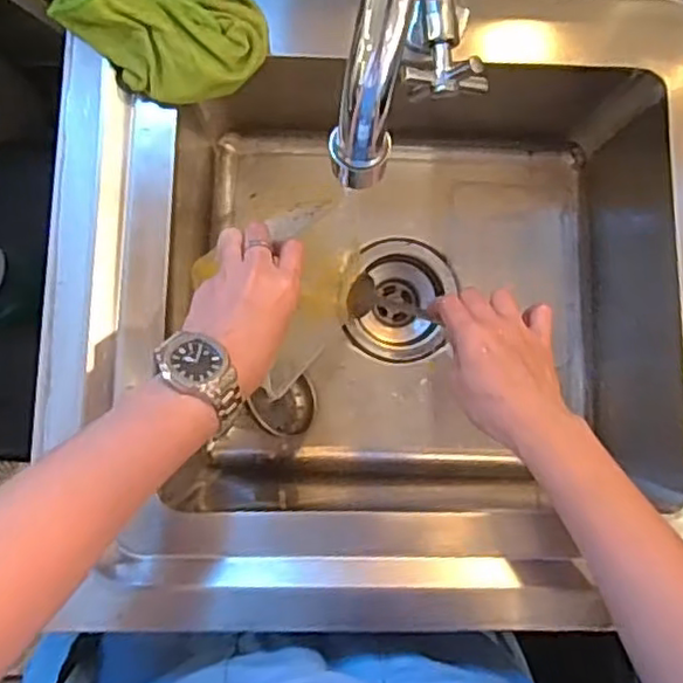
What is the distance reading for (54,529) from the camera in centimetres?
35.8

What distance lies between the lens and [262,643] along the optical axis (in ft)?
1.707

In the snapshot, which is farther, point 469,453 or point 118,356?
point 469,453

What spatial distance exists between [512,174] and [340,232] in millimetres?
180

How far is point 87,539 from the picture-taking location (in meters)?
0.370

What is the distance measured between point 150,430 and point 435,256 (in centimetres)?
37.9

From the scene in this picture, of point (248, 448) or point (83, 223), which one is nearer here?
point (83, 223)

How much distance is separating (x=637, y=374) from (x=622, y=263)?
96 millimetres

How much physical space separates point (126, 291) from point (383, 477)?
31.1 centimetres

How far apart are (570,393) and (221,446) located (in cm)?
32.4

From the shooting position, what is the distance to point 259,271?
0.457 metres

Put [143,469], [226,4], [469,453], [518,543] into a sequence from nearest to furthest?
[143,469] → [226,4] → [518,543] → [469,453]

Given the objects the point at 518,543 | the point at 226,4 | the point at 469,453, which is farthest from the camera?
the point at 469,453

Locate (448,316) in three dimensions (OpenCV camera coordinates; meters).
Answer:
(0.076, -0.019, 0.519)

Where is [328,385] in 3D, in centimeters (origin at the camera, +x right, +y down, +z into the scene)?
(-1.3, 3.9, 71.1)

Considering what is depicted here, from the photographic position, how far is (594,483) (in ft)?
1.434

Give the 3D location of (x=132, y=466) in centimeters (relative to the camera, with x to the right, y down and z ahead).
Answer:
(-10.7, 6.2, 39.2)

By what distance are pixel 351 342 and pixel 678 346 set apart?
0.299 metres

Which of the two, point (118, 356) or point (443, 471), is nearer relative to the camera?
point (118, 356)

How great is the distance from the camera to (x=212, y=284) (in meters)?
0.462

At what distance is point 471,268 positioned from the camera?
707mm

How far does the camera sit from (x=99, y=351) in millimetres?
489

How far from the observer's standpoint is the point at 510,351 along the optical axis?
48.9 cm
